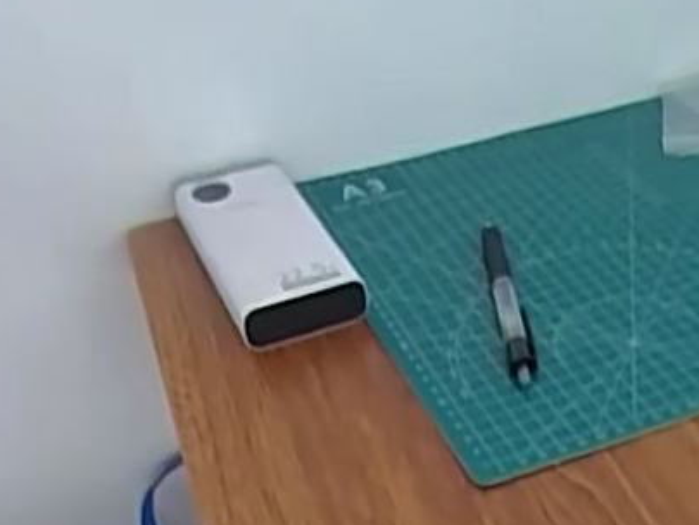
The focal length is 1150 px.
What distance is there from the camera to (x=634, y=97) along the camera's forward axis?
32.11 inches

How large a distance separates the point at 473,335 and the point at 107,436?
35.4 cm

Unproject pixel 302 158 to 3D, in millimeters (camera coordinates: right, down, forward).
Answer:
(-33, -75, 854)

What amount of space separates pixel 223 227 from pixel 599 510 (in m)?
0.33

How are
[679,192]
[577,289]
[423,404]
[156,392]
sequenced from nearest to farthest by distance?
[423,404] → [577,289] → [679,192] → [156,392]

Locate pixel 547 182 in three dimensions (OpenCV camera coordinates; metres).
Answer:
(0.126, -0.051, 0.727)

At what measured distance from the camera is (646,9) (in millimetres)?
697

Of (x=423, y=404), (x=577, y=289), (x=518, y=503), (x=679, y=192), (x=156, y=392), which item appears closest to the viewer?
(x=518, y=503)

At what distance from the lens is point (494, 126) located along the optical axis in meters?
0.78

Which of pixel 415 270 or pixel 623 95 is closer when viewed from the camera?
pixel 415 270

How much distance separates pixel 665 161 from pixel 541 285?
163mm

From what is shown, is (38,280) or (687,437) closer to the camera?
(687,437)

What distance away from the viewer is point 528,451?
51.3cm

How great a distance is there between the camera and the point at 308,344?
2.029 feet

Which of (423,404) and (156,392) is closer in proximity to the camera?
(423,404)

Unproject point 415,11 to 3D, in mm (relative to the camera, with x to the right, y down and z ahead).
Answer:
(34, -127, 589)

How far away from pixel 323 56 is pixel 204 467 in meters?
0.26

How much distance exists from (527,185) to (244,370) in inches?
8.99

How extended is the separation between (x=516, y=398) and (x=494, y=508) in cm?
7.1

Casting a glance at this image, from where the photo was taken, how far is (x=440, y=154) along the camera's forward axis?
0.80 m

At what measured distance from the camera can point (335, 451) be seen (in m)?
0.54

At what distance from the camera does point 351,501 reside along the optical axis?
508mm

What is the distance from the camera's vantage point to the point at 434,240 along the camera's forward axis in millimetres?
682
